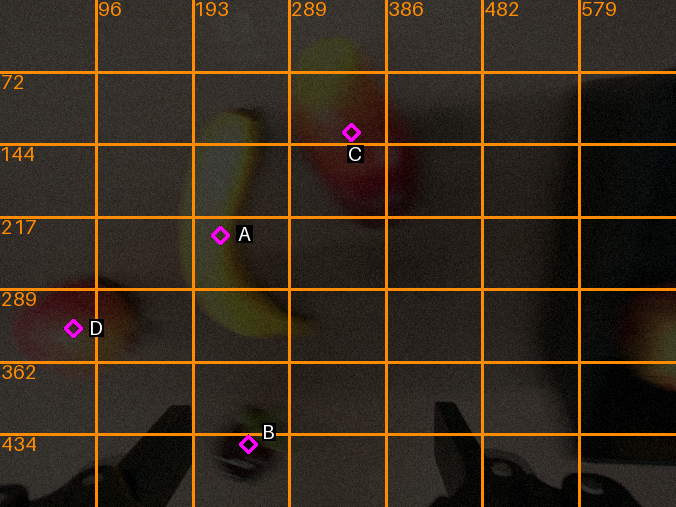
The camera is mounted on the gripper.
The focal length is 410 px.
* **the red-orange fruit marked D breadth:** 8.0 cm
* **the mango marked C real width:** 6.2 cm
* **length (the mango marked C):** 11.8 cm
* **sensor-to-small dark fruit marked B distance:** 38.1 cm
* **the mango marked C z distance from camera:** 23.8 cm
